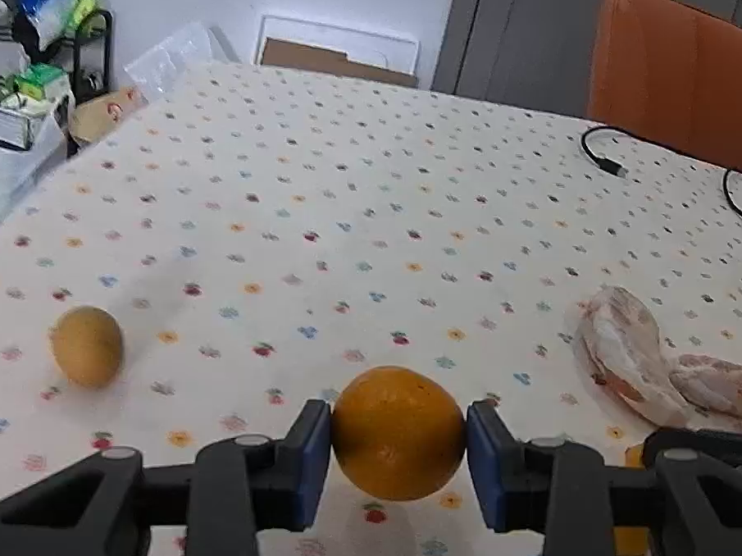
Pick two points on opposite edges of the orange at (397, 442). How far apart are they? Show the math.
True size ≈ 3.3 cm
Edges: (397, 366), (397, 501)
Apparent size = 501 - 366 = 135 px
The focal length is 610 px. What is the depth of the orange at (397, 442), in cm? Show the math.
Distance from the camera = focal length × true size / apparent size = 610 × 3.3 / 135 = 14.9 cm
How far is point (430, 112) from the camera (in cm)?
51.9
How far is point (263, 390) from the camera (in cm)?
21.6
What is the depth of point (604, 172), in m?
0.494
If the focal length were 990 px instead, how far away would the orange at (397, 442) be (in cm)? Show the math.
Distance from the camera = focal length × true size / apparent size = 990 × 3.3 / 135 = 24.2 cm
